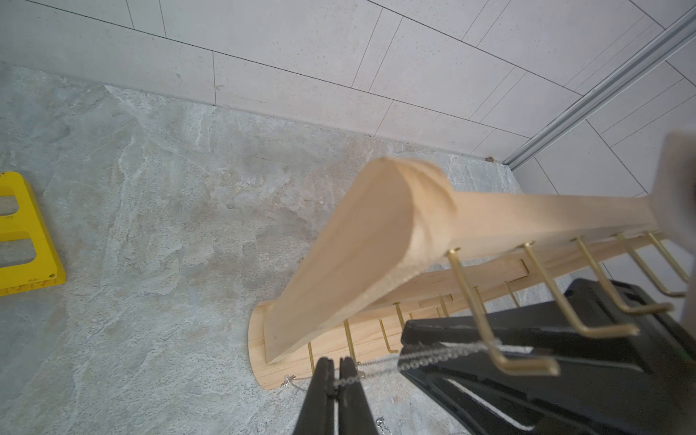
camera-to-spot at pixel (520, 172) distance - 691 mm
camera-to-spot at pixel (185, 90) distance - 392 mm
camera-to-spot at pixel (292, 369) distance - 268 mm
